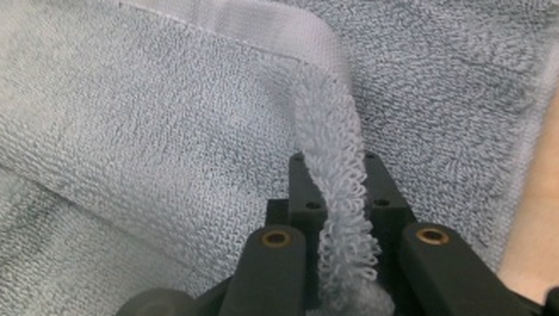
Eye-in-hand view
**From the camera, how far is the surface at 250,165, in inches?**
4.5 inches

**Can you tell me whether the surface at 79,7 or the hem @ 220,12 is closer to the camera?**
the hem @ 220,12

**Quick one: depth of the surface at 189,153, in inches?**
4.8 inches

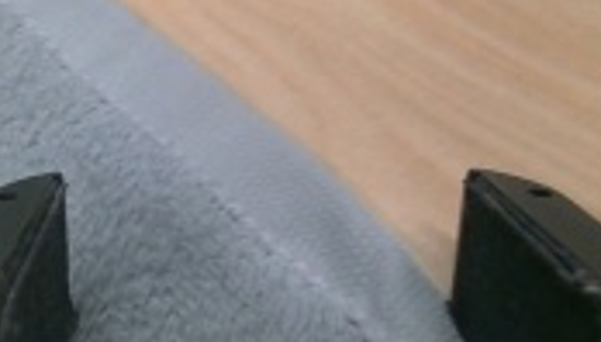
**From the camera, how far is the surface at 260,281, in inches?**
3.8 inches

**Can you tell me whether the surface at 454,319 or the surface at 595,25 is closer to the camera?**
the surface at 454,319

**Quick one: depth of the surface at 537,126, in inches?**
5.1 inches

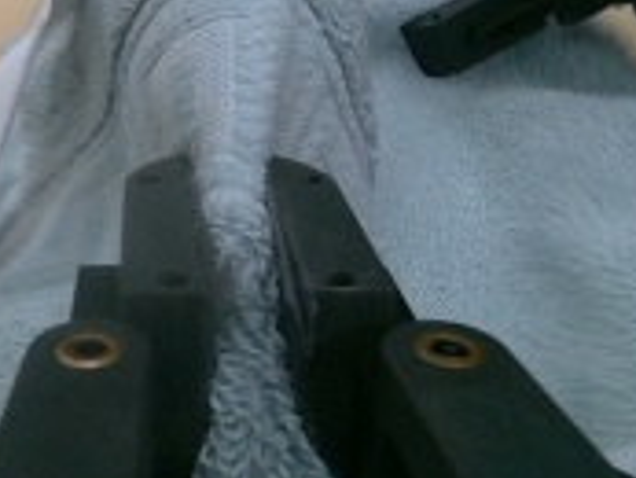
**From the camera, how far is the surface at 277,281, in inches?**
3.8 inches

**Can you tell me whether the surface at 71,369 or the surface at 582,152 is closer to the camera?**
the surface at 71,369

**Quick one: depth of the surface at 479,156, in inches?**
11.2 inches

